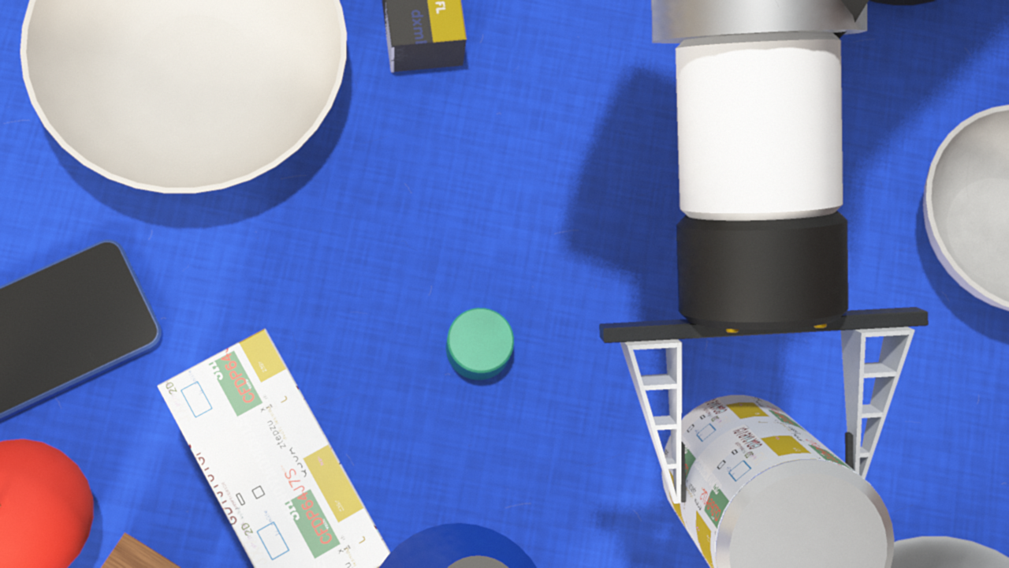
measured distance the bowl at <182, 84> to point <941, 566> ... 20.0 inches
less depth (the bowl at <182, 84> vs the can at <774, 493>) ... The can
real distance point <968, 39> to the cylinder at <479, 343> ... 14.6 inches
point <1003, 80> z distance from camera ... 33.6 inches
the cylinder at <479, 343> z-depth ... 29.8 inches
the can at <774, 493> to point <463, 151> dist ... 14.6 inches
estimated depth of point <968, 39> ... 33.9 inches
